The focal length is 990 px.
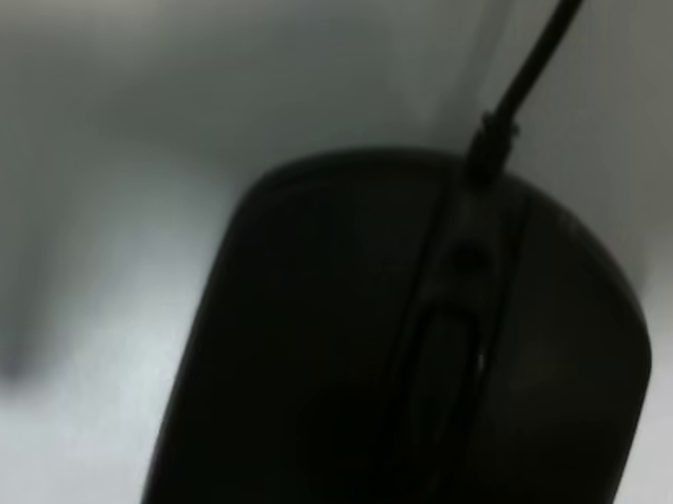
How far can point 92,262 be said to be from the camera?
0.142m

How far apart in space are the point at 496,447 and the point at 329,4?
0.200ft

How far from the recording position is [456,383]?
0.125 meters

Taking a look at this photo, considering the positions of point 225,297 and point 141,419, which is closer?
point 225,297

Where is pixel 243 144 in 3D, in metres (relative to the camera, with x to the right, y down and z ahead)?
(-0.013, -0.015, 0.137)

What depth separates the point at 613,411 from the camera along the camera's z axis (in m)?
0.127

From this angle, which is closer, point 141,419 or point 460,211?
point 460,211

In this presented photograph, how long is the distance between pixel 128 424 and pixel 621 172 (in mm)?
81

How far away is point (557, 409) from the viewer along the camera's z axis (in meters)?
0.126

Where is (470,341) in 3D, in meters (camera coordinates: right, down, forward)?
(0.017, 0.011, 0.124)

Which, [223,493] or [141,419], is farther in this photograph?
[141,419]

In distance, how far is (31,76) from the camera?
133 millimetres

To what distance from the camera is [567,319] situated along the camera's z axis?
12.6cm

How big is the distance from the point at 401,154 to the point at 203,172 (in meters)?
0.028

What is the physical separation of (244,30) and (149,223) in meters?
0.030

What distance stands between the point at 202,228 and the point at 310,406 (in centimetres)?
3.1

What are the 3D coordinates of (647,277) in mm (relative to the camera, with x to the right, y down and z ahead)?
(44, 4, 144)

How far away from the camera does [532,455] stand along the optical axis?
12.7 centimetres

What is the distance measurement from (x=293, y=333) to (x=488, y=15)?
48mm

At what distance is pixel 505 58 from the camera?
134 mm

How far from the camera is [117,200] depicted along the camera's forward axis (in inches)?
5.47
